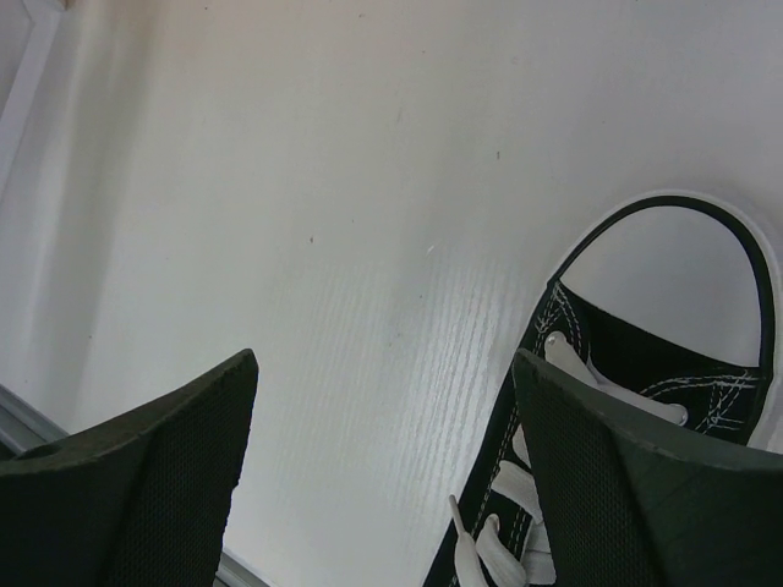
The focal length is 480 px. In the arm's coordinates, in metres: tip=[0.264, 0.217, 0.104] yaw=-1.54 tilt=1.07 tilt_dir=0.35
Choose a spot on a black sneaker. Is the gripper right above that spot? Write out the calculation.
Black sneaker: at (656, 311)
Spot straight below the gripper: (483, 358)
Error right in the image ≈ 0.076 m
Error up in the image ≈ 0.016 m
Image right, in the arm's axes = (cos(yaw), sin(yaw)) = (cos(-1.54), sin(-1.54)) = (0.031, -1.000)
Image up, in the arm's axes = (-sin(yaw), cos(yaw)) = (1.000, 0.031)
Move = error right × image right + error up × image up = 0.076 × (0.031, -1.000) + 0.016 × (1.000, 0.031) = (0.018, -0.076) m
New position = tip + move = (0.264, 0.217) + (0.018, -0.076) = (0.282, 0.141) m
Distance to move = √(0.018² + (-0.076)²) = 0.078 m
Lined up (within 0.02 m)? 0.078 ≥ 0.02, so no
